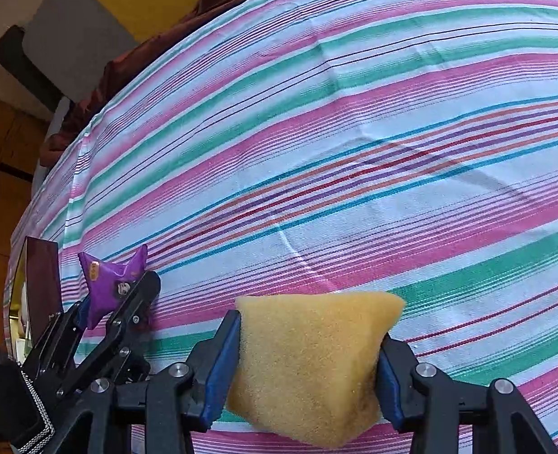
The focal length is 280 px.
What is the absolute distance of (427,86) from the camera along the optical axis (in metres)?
0.133

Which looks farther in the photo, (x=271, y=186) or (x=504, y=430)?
(x=271, y=186)

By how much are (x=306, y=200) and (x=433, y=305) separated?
0.084 meters

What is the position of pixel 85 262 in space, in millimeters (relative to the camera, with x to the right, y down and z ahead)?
(-141, 23, 164)

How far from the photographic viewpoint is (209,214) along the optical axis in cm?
17.3

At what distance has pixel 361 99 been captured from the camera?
15.0 centimetres

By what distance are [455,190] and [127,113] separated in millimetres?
334

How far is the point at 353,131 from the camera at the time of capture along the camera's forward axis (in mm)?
146

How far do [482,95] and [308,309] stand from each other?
15.2 centimetres

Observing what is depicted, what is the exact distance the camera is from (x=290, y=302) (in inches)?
3.98

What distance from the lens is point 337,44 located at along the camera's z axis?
16.9 centimetres

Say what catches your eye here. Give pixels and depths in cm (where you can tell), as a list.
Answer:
- yellow sponge (312,379): 8.6 cm
- dark red box (43,284)

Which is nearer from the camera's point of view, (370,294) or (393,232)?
(370,294)

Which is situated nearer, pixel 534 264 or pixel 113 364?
pixel 534 264

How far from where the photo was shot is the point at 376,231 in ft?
0.417

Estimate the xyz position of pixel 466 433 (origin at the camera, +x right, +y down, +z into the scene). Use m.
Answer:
(0.084, 0.094, 0.078)

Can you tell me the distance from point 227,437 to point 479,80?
26.2 cm

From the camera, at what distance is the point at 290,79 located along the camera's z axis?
6.98 inches
